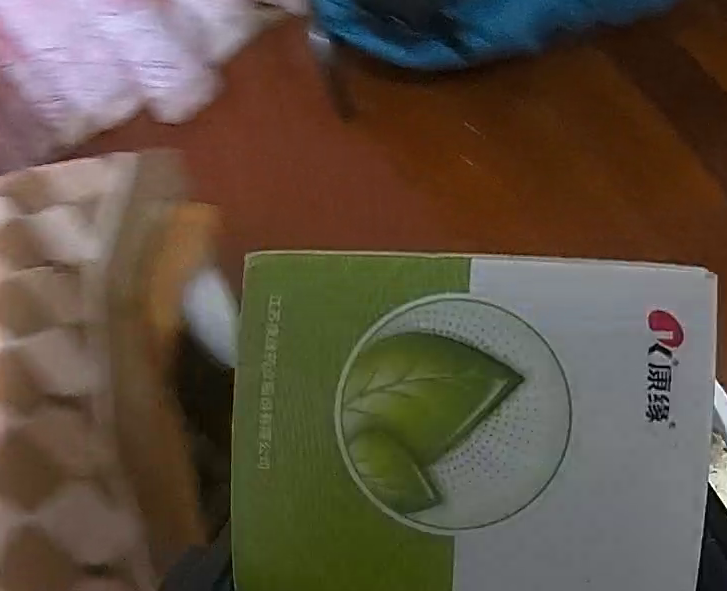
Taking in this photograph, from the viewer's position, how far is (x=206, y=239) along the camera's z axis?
0.560 m

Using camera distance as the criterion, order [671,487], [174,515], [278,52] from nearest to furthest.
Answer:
[671,487], [174,515], [278,52]

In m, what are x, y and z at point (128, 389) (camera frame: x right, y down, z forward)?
(-0.181, 0.068, 0.443)

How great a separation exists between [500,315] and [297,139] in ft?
3.020

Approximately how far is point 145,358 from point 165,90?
0.714m

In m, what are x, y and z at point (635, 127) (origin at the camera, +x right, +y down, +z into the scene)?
(0.365, -0.238, 0.769)

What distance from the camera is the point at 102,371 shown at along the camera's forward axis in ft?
1.398

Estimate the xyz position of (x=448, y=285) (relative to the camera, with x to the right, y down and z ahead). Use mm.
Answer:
(12, -1, 86)

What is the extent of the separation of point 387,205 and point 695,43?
54.8 cm

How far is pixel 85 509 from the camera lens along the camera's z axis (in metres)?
0.332

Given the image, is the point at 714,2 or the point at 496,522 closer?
the point at 496,522

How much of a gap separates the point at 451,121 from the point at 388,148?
10.0 centimetres

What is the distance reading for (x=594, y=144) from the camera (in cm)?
77.7

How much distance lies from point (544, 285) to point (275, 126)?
3.172ft

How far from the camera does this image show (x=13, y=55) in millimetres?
941

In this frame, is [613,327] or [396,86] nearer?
[613,327]

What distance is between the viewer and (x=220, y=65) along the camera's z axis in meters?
1.135

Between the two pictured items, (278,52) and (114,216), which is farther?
(278,52)

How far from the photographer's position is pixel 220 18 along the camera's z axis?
3.583 feet

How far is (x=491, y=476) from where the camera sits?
8.1 centimetres

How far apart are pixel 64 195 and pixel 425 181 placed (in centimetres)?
50.6

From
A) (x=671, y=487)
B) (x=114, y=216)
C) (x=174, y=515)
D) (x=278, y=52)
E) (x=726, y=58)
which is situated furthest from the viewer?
(x=278, y=52)

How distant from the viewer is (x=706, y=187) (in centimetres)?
69.4
